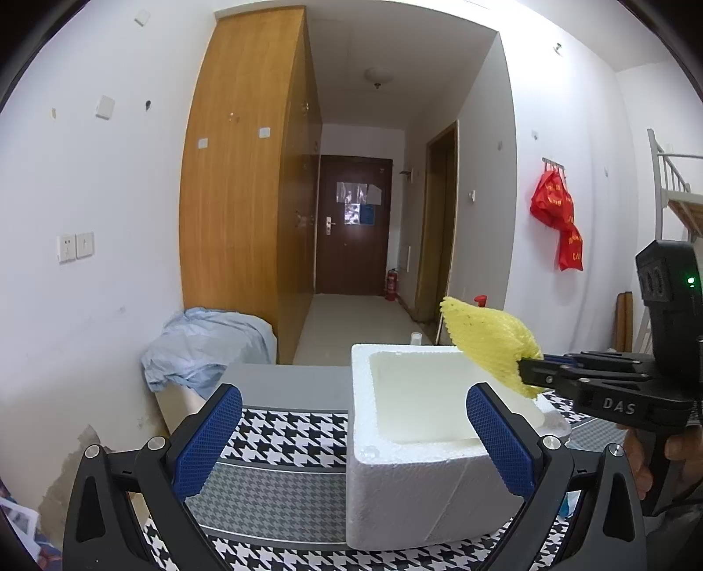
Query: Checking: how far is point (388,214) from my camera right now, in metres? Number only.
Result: 3.76
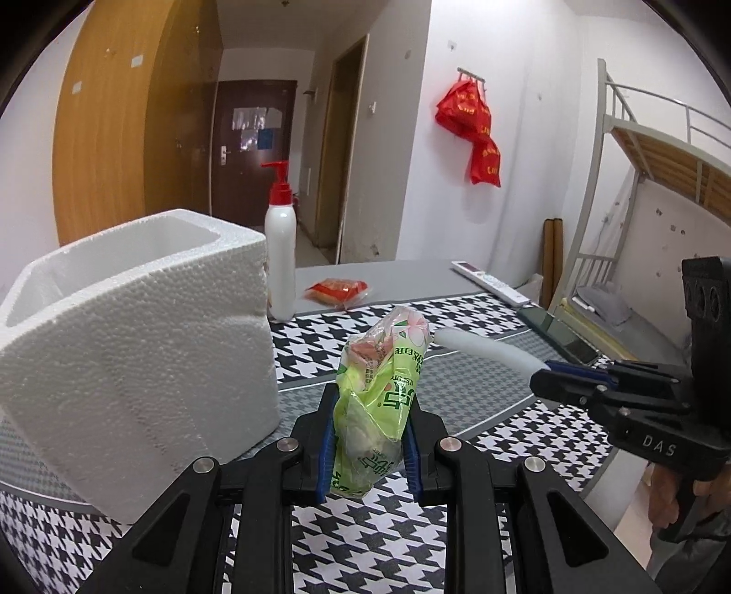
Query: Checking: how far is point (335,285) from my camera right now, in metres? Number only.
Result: 0.41
